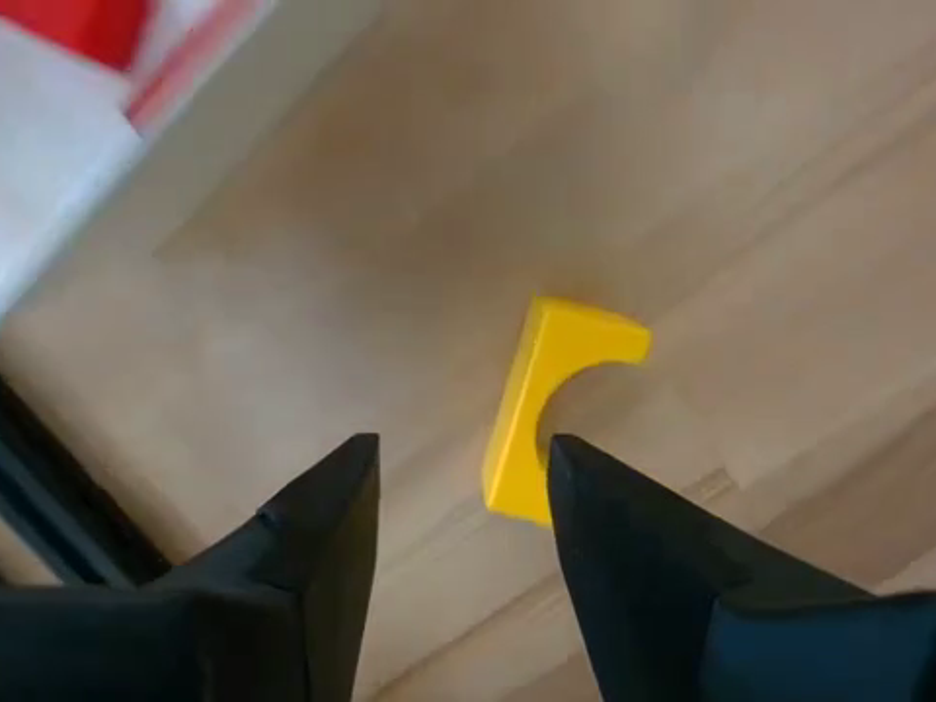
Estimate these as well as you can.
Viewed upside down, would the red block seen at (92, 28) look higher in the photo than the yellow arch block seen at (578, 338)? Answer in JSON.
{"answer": "no"}
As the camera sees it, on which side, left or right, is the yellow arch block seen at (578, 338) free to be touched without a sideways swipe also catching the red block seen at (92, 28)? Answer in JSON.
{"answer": "right"}
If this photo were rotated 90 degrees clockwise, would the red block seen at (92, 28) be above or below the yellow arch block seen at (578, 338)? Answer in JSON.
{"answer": "above"}
